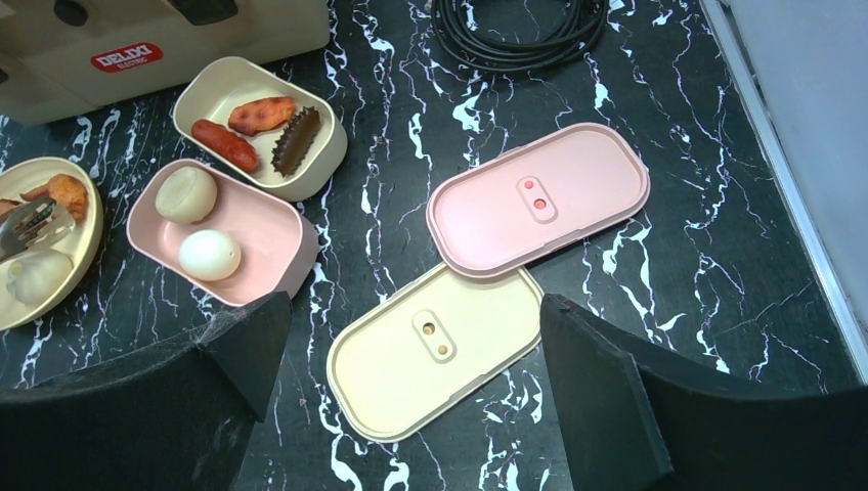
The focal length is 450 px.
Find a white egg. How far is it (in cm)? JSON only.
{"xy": [209, 255], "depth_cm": 39.0}
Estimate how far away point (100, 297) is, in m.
0.46
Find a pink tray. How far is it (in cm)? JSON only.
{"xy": [272, 232], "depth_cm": 43.0}
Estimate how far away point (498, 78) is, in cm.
44.0
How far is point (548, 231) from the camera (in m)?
0.37
